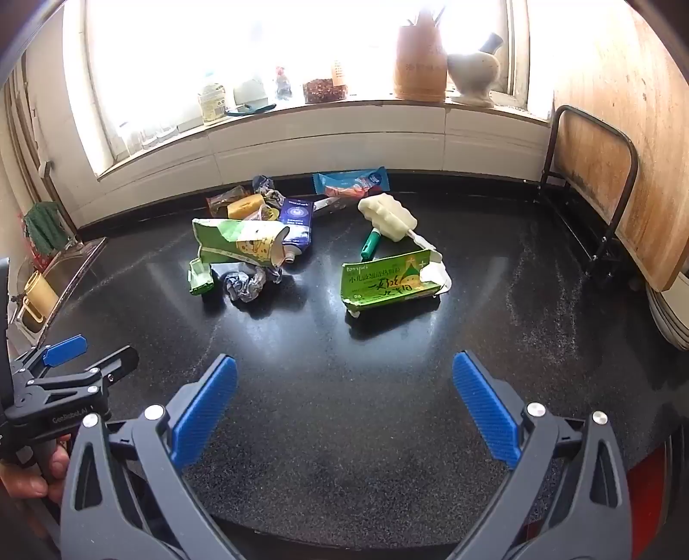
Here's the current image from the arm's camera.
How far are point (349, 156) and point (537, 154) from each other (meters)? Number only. 0.379
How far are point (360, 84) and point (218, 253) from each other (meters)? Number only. 0.401
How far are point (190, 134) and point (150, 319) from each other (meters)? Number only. 0.379
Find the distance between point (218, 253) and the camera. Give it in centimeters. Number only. 31.3
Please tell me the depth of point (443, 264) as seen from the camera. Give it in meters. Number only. 0.304
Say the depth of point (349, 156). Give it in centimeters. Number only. 44.4
